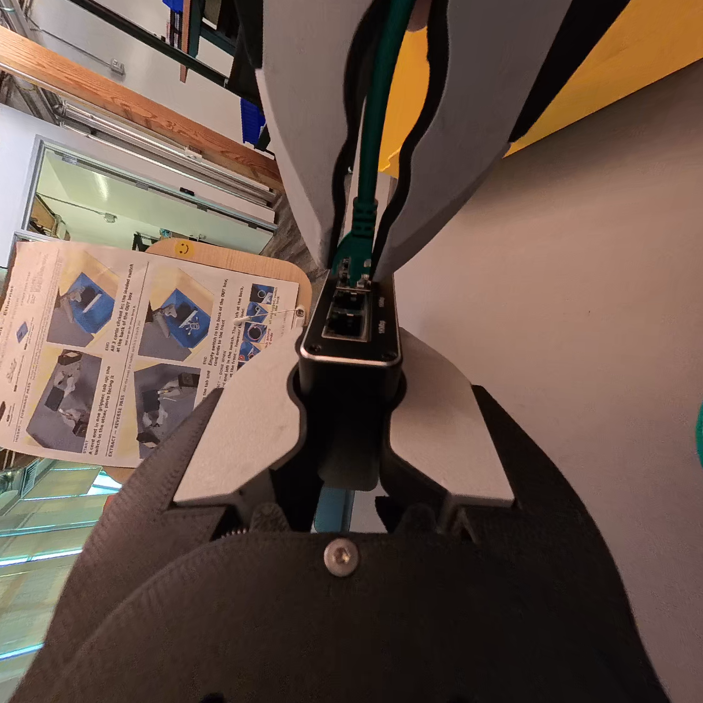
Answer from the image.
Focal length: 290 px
1. What's the distance from my viewpoint to the printed instruction sheet seen at (125, 350) in inches?
roughly 15.3 inches
2. What's the distance from my viewpoint to the black switch seen at (350, 365) in inches?
roughly 3.0 inches
3. What's the distance from my viewpoint to the point at (297, 276) in inches?
roughly 17.3 inches
4. What's the distance from my viewpoint to the point at (59, 437) in inches?
roughly 14.8 inches
5. What's the distance from my viewpoint to the point at (685, 84) in inches?
roughly 8.6 inches
6. What's the distance from my viewpoint to the point at (490, 193) in inches?
roughly 13.7 inches
